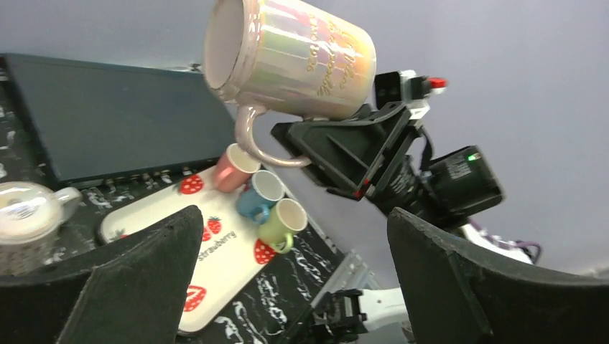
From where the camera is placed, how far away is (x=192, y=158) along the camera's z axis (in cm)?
68.9

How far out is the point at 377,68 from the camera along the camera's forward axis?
727 mm

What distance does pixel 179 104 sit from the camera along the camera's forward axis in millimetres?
760

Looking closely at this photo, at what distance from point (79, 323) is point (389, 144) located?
264mm

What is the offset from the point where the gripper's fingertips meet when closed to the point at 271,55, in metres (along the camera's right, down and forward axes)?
(-0.015, -0.096, 0.052)

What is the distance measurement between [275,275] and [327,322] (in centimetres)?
15.2

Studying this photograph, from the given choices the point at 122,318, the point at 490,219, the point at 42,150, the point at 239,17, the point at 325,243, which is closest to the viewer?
the point at 122,318

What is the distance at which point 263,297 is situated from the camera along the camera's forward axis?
64.4 centimetres

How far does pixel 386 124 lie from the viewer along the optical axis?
293mm

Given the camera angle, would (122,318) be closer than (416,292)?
Yes

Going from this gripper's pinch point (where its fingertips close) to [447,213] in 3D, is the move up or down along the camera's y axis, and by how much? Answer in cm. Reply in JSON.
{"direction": "down", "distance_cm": 2.3}

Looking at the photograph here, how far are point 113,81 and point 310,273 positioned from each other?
632 millimetres

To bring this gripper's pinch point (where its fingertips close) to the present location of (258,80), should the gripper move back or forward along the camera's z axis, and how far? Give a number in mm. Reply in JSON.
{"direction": "forward", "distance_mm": 58}

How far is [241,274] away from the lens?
25.23 inches

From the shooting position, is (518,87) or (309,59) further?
(518,87)

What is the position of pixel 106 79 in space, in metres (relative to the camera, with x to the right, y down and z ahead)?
(-0.416, -0.207, 0.664)

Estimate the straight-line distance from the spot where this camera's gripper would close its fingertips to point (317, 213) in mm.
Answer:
793

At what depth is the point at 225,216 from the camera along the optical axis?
0.704 m

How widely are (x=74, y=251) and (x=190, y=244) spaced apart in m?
0.474

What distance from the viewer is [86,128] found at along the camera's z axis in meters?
0.568

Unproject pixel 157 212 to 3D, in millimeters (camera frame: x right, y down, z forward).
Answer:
(-274, 73, 599)

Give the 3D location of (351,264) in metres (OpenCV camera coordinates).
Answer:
(0.149, 0.253, 0.881)

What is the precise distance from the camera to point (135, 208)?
577 mm

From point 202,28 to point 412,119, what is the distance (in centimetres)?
77.2

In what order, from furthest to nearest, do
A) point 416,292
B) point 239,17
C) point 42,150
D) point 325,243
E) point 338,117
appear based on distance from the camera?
point 325,243 > point 42,150 > point 338,117 > point 239,17 > point 416,292

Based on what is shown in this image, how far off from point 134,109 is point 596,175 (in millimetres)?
935
